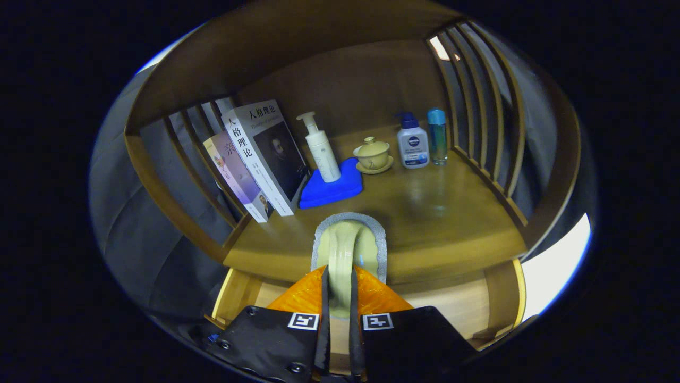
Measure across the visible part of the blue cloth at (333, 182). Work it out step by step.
True span: about 13.0 cm
Edge pixels: (301, 193), (360, 174)
Span in pixels = sqrt((360 - 301)^2 + (193 - 174)^2) = 62 px
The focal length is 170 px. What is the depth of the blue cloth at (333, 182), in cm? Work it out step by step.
Depth = focal length * true span / span in pixels = 170 * 13.0 / 62 = 35.6 cm
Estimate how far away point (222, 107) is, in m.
0.313
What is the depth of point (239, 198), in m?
0.308
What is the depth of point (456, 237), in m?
0.192
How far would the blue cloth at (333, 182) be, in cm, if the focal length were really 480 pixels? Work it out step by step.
Depth = focal length * true span / span in pixels = 480 * 13.0 / 62 = 100.6 cm
